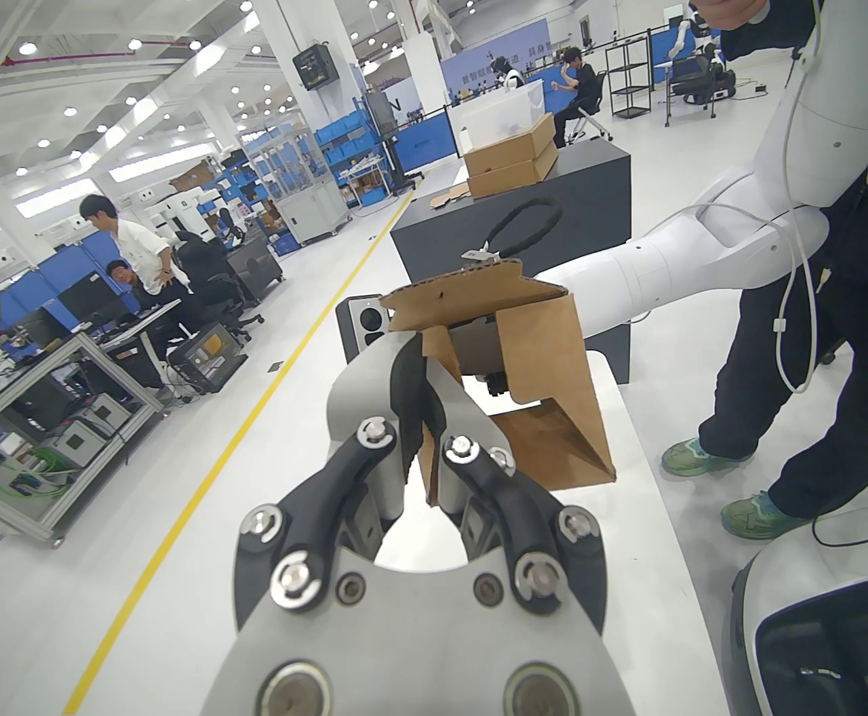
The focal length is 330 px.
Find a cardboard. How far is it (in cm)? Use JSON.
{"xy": [531, 172], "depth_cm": 89.3}
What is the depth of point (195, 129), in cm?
581.4
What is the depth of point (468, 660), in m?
0.049
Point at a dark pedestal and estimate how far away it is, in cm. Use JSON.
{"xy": [588, 180], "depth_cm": 87.1}
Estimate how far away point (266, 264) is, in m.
4.213
